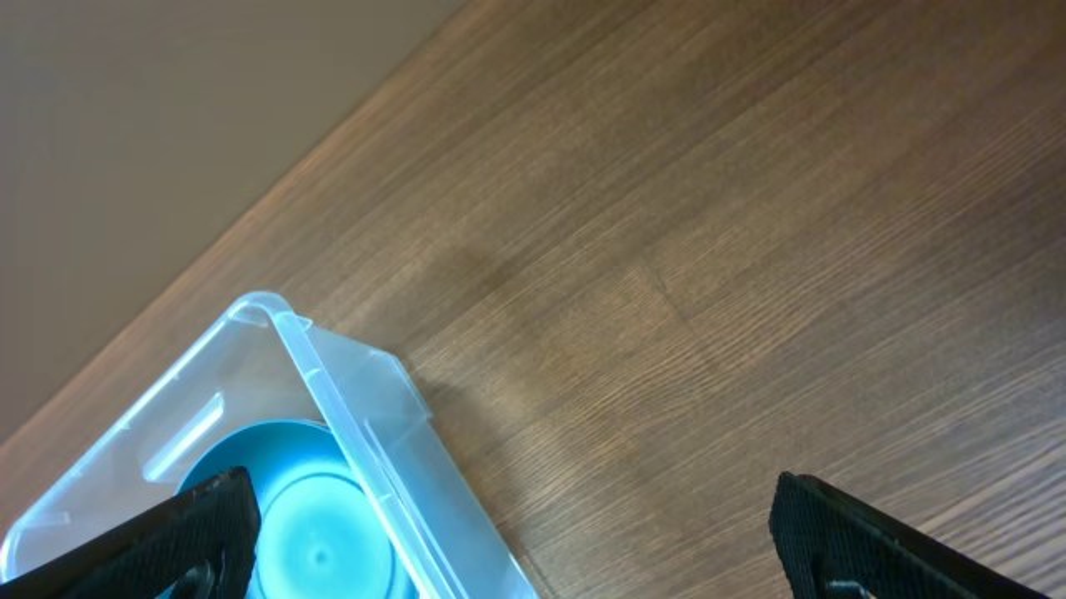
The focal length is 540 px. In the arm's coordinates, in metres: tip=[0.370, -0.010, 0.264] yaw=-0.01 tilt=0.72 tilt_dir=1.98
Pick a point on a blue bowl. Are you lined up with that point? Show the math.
Blue bowl: pixel (327, 558)
Spot straight below the gripper: (673, 441)
Error right in the picture ≈ -0.238 m
Error up in the picture ≈ -0.083 m
Picture right, in the arm's axes = (cos(yaw), sin(yaw)) = (cos(-0.01), sin(-0.01)) = (1.000, -0.010)
Picture up, in the arm's axes = (-sin(yaw), cos(yaw)) = (0.010, 1.000)
Move = error right × picture right + error up × picture up = -0.238 × (1.000, -0.010) + (-0.083) × (0.010, 1.000) = (-0.239, -0.081) m
Goal = tip + move = (0.370, -0.010) + (-0.239, -0.081) = (0.131, -0.091) m
Length of the move = √((-0.239)² + (-0.081)²) = 0.252 m
Lined up (within 0.02 m)? 0.252 ≥ 0.02, so no
